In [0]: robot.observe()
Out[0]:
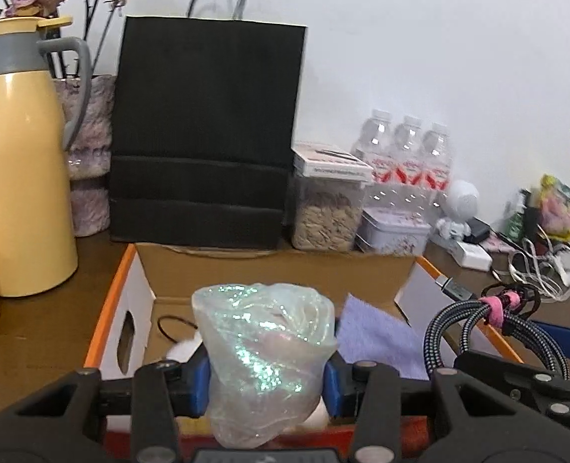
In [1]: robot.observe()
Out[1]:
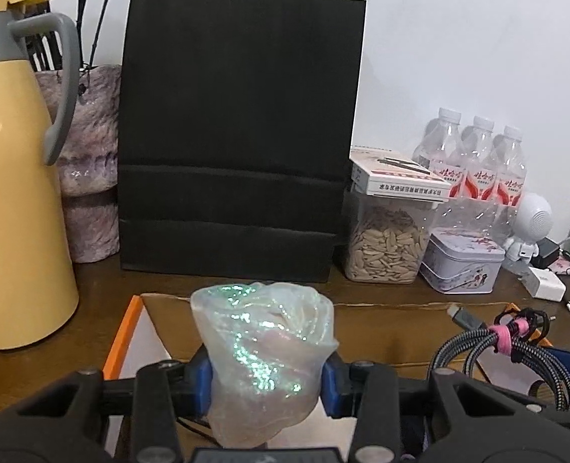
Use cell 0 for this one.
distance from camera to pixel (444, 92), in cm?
62.7 cm.
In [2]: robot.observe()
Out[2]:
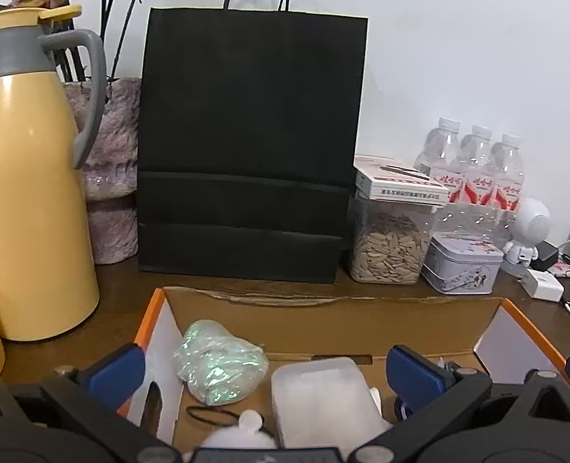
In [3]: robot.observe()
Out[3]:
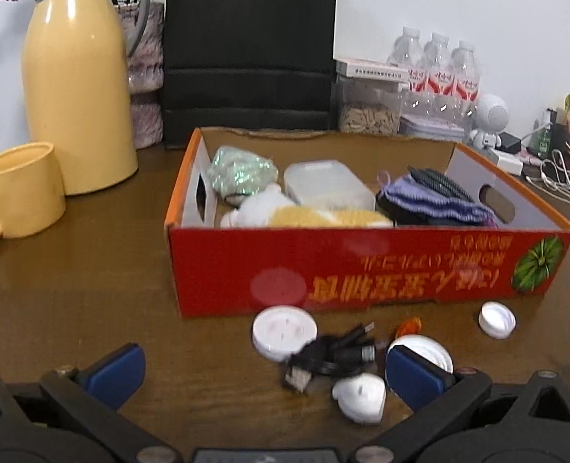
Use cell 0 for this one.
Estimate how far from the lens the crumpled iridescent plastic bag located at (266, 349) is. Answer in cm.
11.6 cm.
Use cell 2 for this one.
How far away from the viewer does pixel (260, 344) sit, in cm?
31.5 cm.
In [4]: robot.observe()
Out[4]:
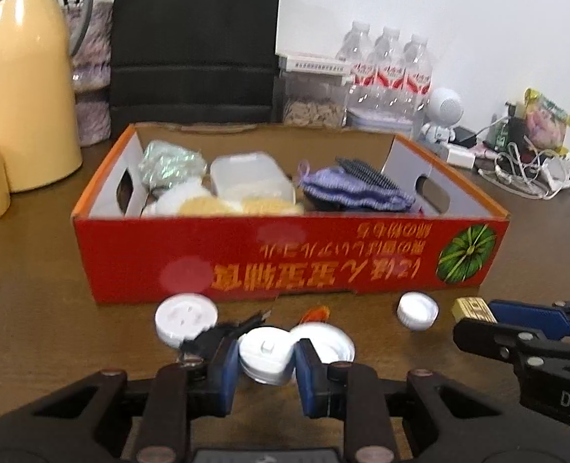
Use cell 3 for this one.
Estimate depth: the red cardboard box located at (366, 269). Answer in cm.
23.6 cm.
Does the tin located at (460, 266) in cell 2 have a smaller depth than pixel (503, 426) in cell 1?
No.
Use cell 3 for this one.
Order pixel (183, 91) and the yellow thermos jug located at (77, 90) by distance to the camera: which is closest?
The yellow thermos jug located at (77, 90).
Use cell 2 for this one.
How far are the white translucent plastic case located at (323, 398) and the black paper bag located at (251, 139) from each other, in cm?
29.5 cm.
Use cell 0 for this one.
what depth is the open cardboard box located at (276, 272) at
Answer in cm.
39.9 cm.
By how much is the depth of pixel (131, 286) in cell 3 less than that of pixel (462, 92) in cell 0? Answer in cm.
36.3 cm.
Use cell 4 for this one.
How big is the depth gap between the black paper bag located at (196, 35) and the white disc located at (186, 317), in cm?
26.7 cm.
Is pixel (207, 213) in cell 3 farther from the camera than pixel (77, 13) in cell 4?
No.
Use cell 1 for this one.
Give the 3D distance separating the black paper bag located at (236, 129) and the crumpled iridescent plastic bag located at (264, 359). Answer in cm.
30.8 cm.
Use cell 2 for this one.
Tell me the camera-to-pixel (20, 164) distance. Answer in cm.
24.8 cm.
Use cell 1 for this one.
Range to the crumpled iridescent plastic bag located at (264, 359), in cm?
11.5 cm.
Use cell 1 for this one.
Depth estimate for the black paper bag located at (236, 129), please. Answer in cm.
38.1 cm.
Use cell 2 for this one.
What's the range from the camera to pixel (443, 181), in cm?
50.4 cm.
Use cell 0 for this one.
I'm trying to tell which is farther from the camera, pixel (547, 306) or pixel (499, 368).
Pixel (547, 306).
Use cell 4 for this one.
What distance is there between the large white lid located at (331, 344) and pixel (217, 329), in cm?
6.9 cm.
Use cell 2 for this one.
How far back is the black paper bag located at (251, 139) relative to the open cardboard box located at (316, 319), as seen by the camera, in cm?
10.4 cm.
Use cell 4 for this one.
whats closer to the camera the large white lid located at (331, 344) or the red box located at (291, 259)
The large white lid.
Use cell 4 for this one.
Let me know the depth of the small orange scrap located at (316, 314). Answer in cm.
24.0 cm.
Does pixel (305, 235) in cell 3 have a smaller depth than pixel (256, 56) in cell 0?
Yes.
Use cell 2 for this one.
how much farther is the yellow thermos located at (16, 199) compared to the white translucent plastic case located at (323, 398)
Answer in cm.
3.5 cm.
